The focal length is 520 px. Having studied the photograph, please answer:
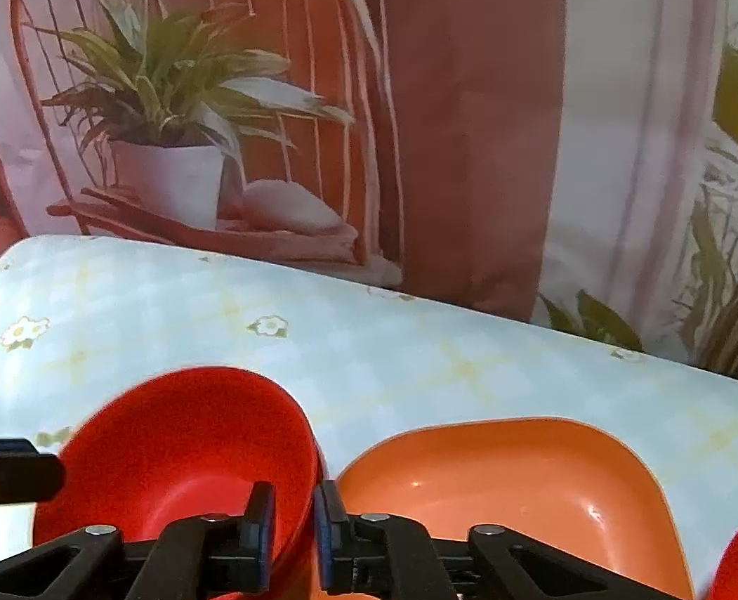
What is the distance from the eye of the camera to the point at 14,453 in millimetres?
146

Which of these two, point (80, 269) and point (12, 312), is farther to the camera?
point (80, 269)

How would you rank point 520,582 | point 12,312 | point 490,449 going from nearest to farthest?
point 520,582 < point 490,449 < point 12,312

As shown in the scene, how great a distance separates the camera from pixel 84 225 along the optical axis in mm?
587

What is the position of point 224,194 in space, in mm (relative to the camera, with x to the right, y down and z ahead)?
(-126, -96, 450)

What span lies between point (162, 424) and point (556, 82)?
0.286 m

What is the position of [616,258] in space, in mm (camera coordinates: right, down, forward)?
(175, -34, 341)

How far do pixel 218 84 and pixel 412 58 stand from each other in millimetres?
160

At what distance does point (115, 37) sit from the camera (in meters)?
0.381

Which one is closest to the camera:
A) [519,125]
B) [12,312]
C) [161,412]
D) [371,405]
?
[161,412]

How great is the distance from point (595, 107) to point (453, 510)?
244 mm

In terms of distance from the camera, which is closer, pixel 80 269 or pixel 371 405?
pixel 371 405

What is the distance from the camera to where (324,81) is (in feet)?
1.146

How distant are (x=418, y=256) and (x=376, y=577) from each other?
350mm

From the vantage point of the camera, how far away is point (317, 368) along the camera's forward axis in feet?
0.981

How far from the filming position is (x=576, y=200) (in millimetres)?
331

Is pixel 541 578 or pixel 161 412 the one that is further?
pixel 161 412

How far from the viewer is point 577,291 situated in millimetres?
372

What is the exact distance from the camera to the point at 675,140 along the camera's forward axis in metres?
0.272

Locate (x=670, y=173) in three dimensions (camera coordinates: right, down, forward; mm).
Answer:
(191, -85, 286)

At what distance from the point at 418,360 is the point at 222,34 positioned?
27.6cm

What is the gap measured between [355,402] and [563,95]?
0.223m

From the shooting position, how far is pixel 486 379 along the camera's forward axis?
0.288m
